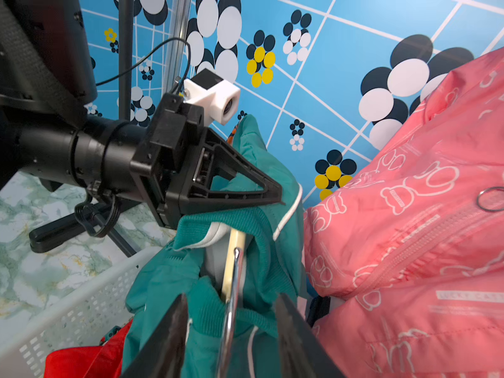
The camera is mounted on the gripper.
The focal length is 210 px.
Input: Is the zip left or right of the gripper, and by how much?
Options: 20 cm left | 20 cm right
Output: 20 cm right
Input: Along the approach vector, what's the offset from the TCP to the zip?
Options: 3 cm | 9 cm | 5 cm
Output: 9 cm
Input: What lateral offset separates the pink jacket at column 406, row 249 from the gripper's fingertips?
Options: 18 cm left | 18 cm right
Output: 18 cm right
Input: What's the horizontal offset of the green jacket at column 268, row 259 from the tool tip in this view?
Options: 3 cm right | 3 cm left
Output: 3 cm right
Input: How much approach distance remains between the fingertips and the pink jacket at column 406, row 249?
Options: 71 cm | 11 cm | 38 cm | 20 cm
Output: 11 cm
Input: Determine the axial distance between the fingertips and the green jacket at column 268, row 259.
Options: 9 cm | 5 cm | 3 cm
Output: 5 cm
